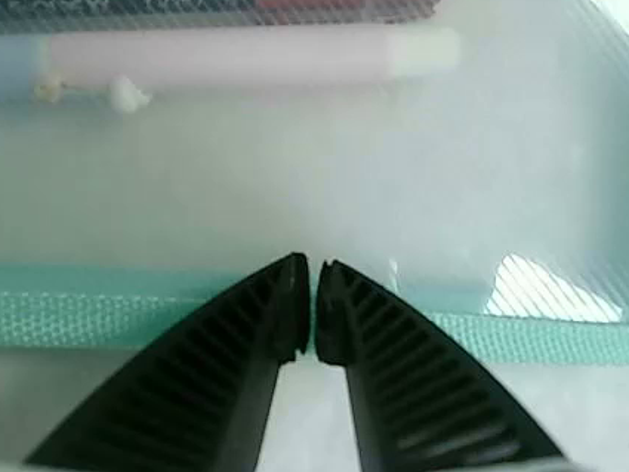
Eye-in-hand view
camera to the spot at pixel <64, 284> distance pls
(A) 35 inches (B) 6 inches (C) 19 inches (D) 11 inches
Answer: (B) 6 inches
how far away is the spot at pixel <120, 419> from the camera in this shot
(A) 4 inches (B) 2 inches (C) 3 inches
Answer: (A) 4 inches
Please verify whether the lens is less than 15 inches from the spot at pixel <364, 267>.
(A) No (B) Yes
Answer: (B) Yes
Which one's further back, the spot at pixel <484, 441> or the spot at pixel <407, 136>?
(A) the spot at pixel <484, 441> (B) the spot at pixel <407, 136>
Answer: (B) the spot at pixel <407, 136>
